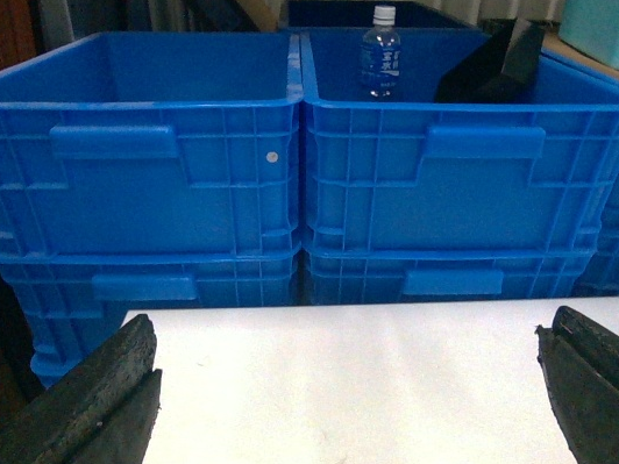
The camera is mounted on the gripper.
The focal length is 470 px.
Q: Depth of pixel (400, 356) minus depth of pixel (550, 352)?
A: 33.8 centimeters
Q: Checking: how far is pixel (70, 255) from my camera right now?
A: 46.1 centimeters
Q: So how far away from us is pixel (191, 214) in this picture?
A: 44.2 centimeters
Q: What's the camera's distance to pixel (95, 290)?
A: 46.8 centimeters
